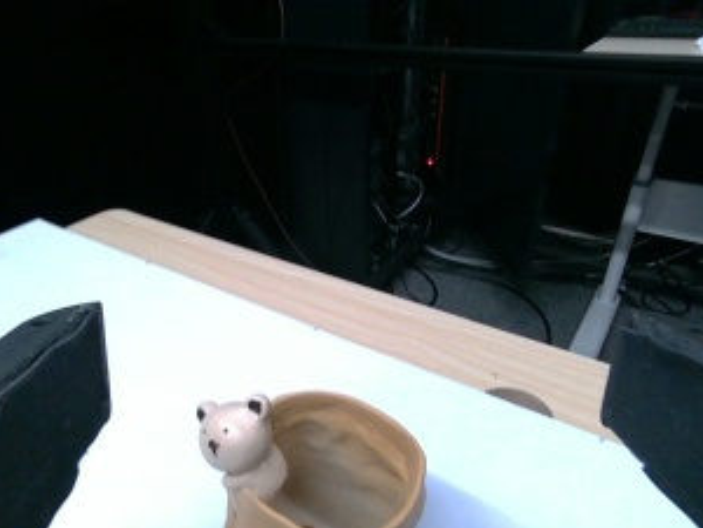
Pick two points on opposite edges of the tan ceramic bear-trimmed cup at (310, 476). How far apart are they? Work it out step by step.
True span ≈ 7.4 cm
Opposite edges: (223, 476), (425, 476)
Span in pixels = 425 - 223 = 202 px
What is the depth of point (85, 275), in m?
0.482
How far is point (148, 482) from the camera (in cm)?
28.0
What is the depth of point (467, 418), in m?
0.305
